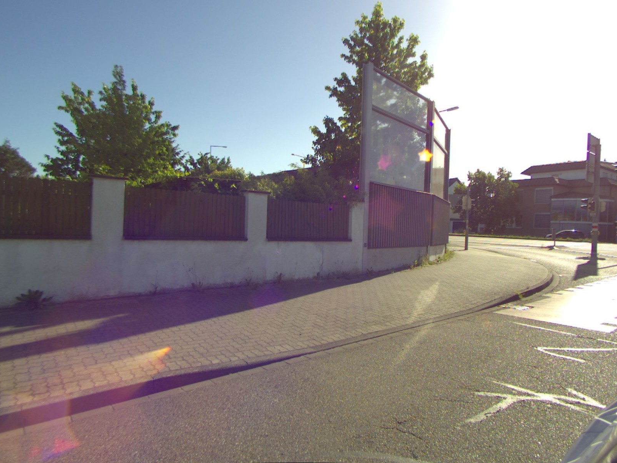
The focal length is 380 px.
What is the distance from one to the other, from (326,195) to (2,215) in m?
6.63

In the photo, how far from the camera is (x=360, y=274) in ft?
32.9

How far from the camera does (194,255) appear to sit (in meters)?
7.40

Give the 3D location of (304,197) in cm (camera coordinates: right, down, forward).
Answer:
(-12, -85, 999)

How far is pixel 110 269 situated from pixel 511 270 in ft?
36.8

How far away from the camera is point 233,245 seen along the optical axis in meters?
7.91

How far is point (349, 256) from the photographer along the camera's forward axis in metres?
10.0

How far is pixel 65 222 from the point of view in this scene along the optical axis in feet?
20.1

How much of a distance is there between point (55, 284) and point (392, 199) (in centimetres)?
844

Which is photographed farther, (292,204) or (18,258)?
(292,204)

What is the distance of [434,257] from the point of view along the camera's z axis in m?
14.1

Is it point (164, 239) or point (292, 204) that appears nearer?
point (164, 239)

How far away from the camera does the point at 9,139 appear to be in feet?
64.2

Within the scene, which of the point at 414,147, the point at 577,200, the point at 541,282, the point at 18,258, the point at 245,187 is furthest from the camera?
the point at 577,200

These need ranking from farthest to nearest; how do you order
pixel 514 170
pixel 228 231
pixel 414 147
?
pixel 514 170
pixel 414 147
pixel 228 231

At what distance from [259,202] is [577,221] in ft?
206

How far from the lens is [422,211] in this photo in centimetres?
1262

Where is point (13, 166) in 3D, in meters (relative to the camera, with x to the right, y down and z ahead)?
(-15.16, -3.19, 19.29)

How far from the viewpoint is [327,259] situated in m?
9.54

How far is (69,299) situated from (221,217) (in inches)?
119

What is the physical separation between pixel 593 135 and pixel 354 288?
2270 centimetres

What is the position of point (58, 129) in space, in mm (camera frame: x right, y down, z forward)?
(-9421, -3699, 14197)

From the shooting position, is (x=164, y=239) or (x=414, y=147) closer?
(x=164, y=239)
